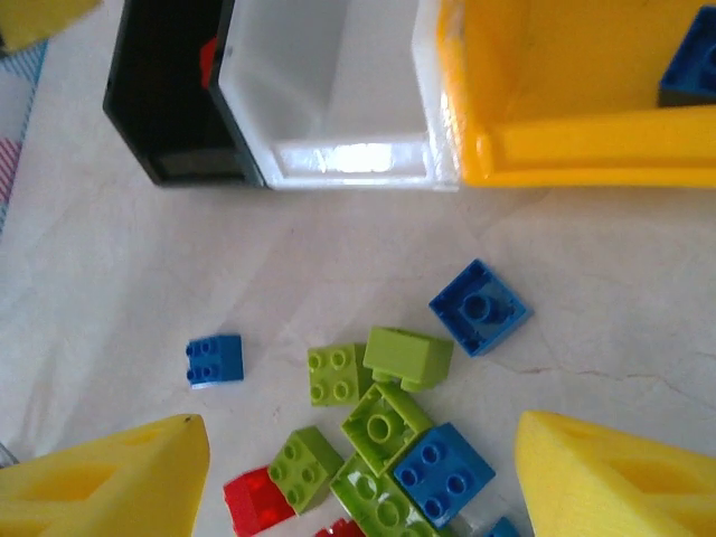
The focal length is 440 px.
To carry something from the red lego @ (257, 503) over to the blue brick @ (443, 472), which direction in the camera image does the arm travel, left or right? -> right
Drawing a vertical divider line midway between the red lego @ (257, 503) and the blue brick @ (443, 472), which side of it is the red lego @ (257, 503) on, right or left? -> left
